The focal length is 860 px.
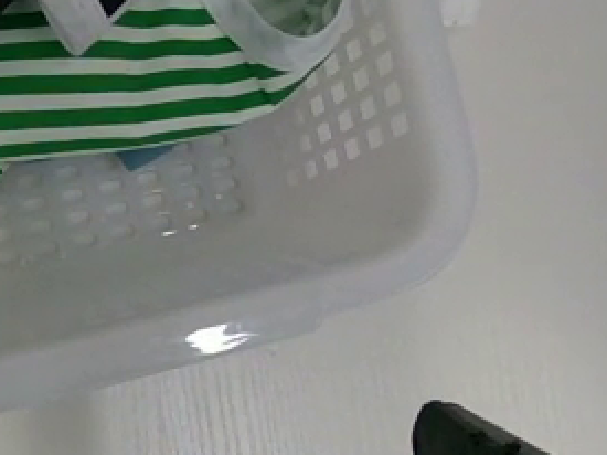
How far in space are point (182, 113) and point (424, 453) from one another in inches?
5.99

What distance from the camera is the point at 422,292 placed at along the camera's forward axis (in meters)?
0.39

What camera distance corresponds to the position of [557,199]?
0.41m

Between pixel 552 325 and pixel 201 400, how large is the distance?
163 mm

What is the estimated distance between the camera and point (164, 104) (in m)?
0.26

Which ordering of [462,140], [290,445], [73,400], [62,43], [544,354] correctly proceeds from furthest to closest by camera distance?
[544,354] → [290,445] → [73,400] → [462,140] → [62,43]

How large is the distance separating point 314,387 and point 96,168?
0.423 feet

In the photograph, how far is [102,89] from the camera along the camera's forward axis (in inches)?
9.76

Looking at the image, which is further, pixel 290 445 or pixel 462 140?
pixel 290 445

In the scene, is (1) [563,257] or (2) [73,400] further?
(1) [563,257]

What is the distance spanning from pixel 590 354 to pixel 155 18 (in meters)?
0.26

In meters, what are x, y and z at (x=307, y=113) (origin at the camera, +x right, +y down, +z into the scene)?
(0.001, -0.041, 0.326)

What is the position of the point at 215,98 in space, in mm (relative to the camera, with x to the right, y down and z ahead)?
(-28, -40, 273)

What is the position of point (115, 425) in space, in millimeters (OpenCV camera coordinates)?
(-76, 80, 337)

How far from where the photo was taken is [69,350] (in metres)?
0.24

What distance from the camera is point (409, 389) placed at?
37.6 centimetres

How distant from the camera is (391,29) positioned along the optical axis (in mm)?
286

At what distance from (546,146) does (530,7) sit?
0.213 ft

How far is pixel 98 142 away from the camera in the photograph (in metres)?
0.26

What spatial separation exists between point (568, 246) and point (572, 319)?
0.108 ft

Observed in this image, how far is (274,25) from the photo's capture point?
0.28m

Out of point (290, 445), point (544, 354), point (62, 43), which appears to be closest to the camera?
point (62, 43)

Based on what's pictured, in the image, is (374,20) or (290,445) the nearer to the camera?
(374,20)
